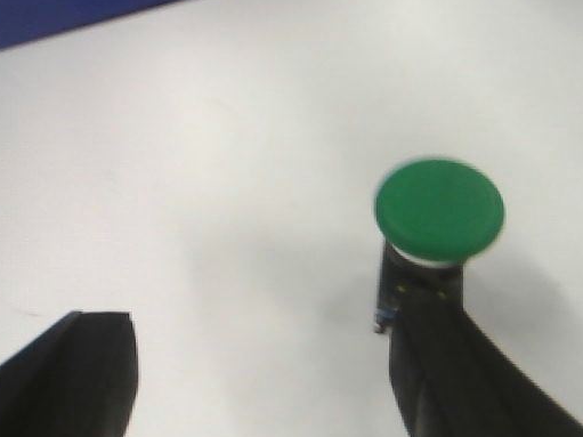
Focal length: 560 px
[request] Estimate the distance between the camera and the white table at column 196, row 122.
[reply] 30.9 centimeters
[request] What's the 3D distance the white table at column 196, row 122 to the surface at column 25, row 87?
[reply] 12.2 centimeters
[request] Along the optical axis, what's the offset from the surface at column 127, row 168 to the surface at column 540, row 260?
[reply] -5.3 centimeters
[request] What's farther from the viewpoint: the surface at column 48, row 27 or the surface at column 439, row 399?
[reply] the surface at column 48, row 27
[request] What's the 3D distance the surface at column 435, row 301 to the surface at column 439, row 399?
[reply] 2.5 centimeters
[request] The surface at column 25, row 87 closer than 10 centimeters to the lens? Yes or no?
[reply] no
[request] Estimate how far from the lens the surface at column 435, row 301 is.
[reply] 10.6 centimeters
